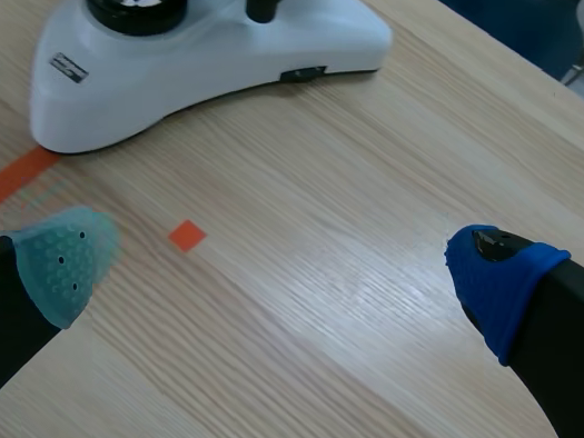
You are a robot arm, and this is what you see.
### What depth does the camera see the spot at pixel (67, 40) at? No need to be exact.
approximately 29 centimetres

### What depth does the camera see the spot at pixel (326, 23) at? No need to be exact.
approximately 36 centimetres

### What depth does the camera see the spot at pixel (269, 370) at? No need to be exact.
approximately 28 centimetres

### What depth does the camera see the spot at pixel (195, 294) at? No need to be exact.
approximately 29 centimetres

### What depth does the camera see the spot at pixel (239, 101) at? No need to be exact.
approximately 37 centimetres

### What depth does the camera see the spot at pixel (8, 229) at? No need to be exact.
approximately 29 centimetres

